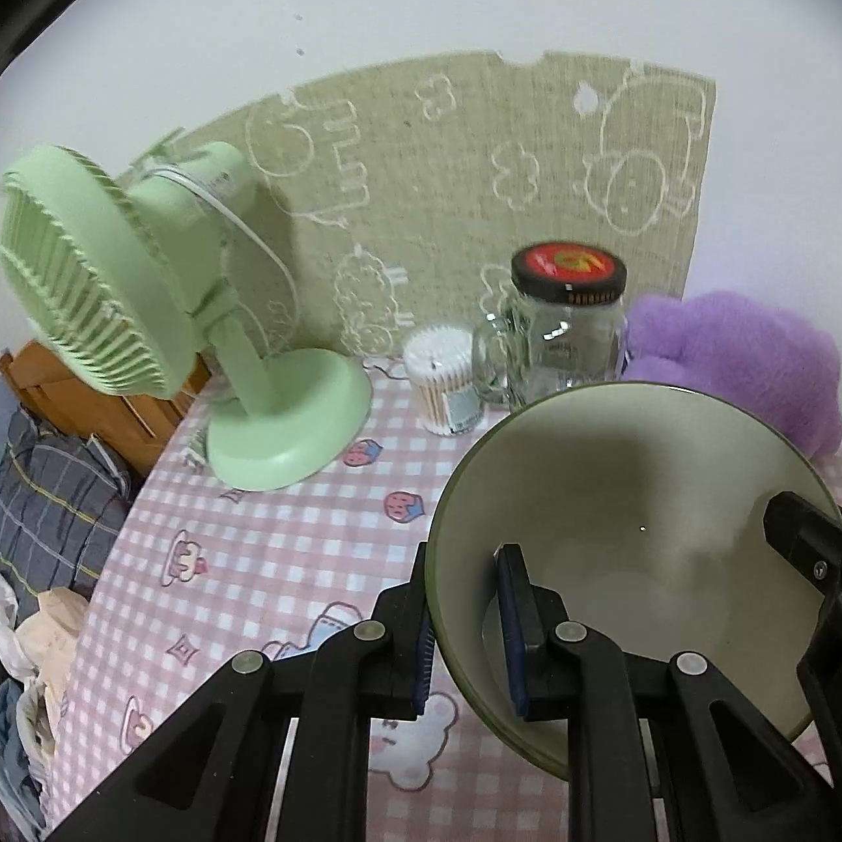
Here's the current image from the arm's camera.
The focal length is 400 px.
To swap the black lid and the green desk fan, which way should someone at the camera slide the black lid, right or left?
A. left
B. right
A
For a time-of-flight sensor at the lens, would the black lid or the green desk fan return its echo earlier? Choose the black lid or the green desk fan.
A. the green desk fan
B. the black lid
A
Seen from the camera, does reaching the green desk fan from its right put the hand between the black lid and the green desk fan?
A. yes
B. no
A
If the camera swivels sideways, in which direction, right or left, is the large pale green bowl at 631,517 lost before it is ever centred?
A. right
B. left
B
